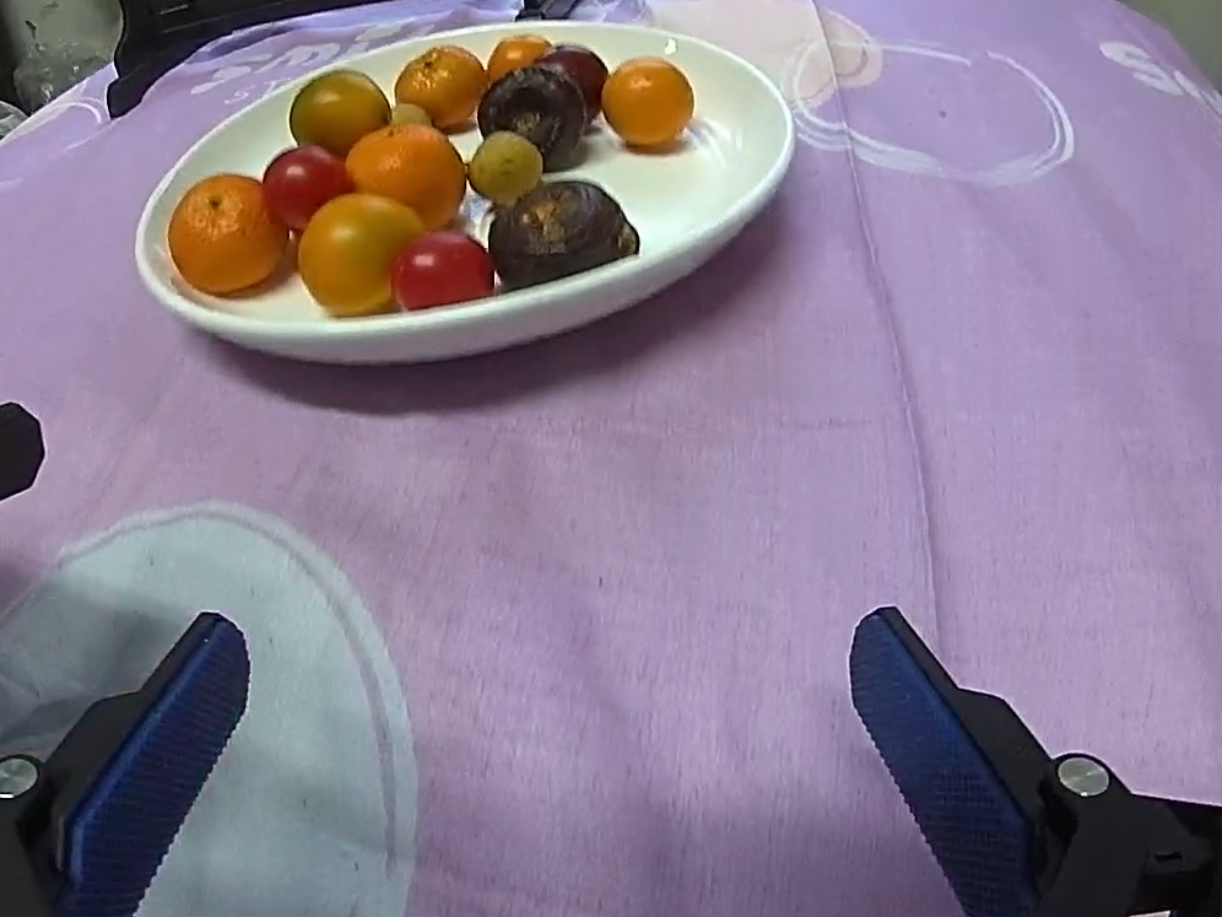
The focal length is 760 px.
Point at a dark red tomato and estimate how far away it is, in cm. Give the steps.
Location: (441, 270)
Opposite edges: (390, 277), (491, 259)
Apparent size = sqrt((491 - 390)**2 + (277 - 259)**2) = 103 px
Real size ~ 3.0 cm
Depth = focal length * real size / apparent size = 760 * 3.0 / 103 = 22.1 cm
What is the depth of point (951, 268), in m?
0.224
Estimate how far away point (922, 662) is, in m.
0.092
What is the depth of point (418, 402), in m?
0.220
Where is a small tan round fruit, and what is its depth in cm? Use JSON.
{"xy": [502, 170], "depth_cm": 26.0}
